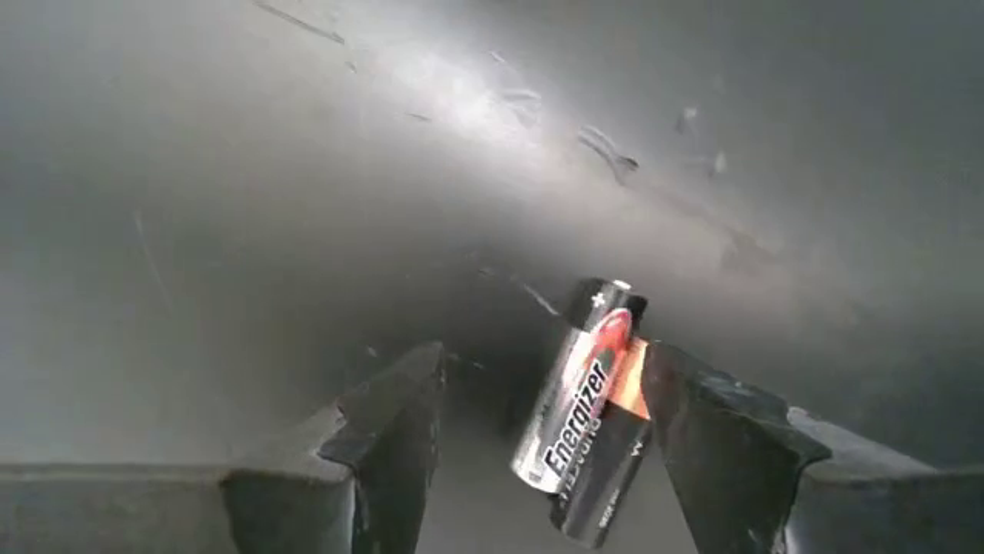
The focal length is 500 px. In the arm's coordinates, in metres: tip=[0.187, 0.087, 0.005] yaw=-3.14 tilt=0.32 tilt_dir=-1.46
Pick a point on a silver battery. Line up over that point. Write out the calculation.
Silver battery: pixel (588, 403)
Spot straight below the gripper: (541, 351)
Gap right in the picture ≈ 0.010 m
Gap up in the picture ≈ -0.011 m
Picture right, in the arm's axes = (cos(yaw), sin(yaw)) = (cos(-3.14), sin(-3.14)) = (-1.000, -0.002)
Picture up, in the arm's axes = (-sin(yaw), cos(yaw)) = (0.002, -1.000)
Move = gap right × picture right + gap up × picture up = 0.010 × (-1.000, -0.002) + (-0.011) × (0.002, -1.000) = (-0.010, 0.011) m
Goal = tip + move = (0.187, 0.087) + (-0.010, 0.011) = (0.177, 0.098) m
Length of the move = √((-0.010)² + 0.011²) = 0.015 m
Lined up before moving (within 0.02 m)? 0.015 < 0.02, so yes
